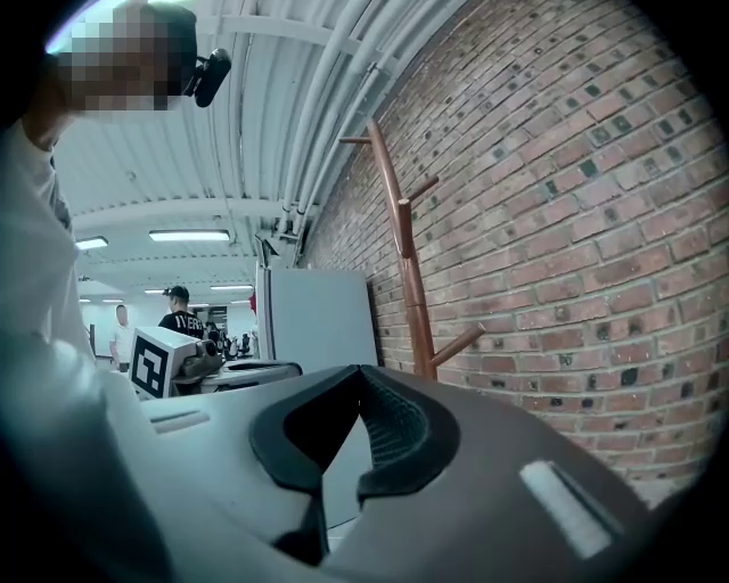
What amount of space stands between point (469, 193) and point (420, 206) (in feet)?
0.707

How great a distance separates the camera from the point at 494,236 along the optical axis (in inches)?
15.91

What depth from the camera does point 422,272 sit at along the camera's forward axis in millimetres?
660

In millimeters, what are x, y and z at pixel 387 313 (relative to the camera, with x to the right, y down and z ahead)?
(117, 133, 870)

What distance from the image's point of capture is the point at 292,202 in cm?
161.4

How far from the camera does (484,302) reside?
446 millimetres

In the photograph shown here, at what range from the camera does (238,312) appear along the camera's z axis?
10.649 ft

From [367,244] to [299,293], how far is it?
507 millimetres

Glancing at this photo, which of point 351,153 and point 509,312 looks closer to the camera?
point 509,312

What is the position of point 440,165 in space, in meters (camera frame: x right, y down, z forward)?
(0.279, -0.454, 0.529)

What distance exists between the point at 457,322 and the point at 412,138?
80.6 cm

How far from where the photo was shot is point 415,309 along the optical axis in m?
0.249

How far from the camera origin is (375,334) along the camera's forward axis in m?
0.982

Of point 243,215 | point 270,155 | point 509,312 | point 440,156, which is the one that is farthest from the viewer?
point 243,215

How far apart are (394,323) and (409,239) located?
2.101ft

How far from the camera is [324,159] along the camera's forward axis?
118.5cm

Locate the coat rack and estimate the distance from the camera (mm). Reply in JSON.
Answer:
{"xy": [410, 273], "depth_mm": 259}
